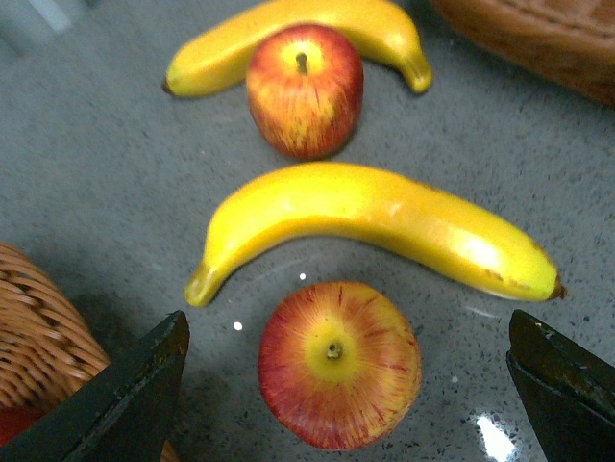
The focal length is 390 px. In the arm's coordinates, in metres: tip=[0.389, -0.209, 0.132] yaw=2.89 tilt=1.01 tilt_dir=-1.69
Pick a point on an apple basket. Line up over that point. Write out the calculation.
Apple basket: pixel (50, 351)
Going straight down, the gripper lands at: (353, 350)
Offset right in the picture ≈ -0.126 m
Offset up in the picture ≈ 0.000 m
Picture right, in the arm's axes = (cos(yaw), sin(yaw)) = (cos(2.89), sin(2.89)) = (-0.969, 0.249)
Picture up, in the arm's axes = (-sin(yaw), cos(yaw)) = (-0.249, -0.969)
Move = offset right × picture right + offset up × picture up = -0.126 × (-0.969, 0.249) + 0.000 × (-0.249, -0.969) = (0.122, -0.031) m
New position = tip + move = (0.389, -0.209) + (0.122, -0.031) = (0.511, -0.240) m
Distance to move = √(0.122² + (-0.031)²) = 0.126 m
Lined up before the move (within 0.02 m)? 0.126 ≥ 0.02, so no
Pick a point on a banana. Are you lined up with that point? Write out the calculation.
Banana: pixel (379, 207)
Going straight down, the gripper lands at: (353, 350)
Offset right in the picture ≈ 0.014 m
Offset up in the picture ≈ 0.074 m
Picture right, in the arm's axes = (cos(yaw), sin(yaw)) = (cos(2.89), sin(2.89)) = (-0.969, 0.249)
Picture up, in the arm's axes = (-sin(yaw), cos(yaw)) = (-0.249, -0.969)
Move = offset right × picture right + offset up × picture up = 0.014 × (-0.969, 0.249) + 0.074 × (-0.249, -0.969) = (-0.032, -0.068) m
New position = tip + move = (0.389, -0.209) + (-0.032, -0.068) = (0.357, -0.277) m
Distance to move = √((-0.032)² + (-0.068)²) = 0.075 m
Lined up (within 0.02 m)? 0.075 ≥ 0.02, so no
